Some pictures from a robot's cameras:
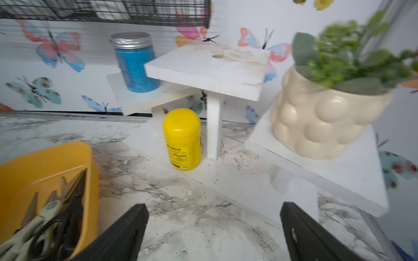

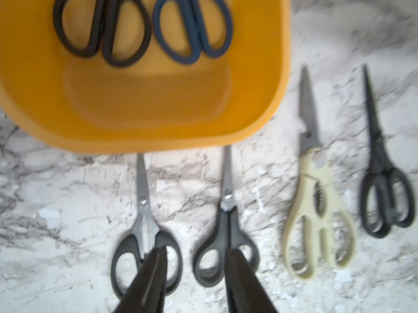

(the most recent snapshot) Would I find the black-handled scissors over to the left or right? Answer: right
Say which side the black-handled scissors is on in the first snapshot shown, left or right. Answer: left
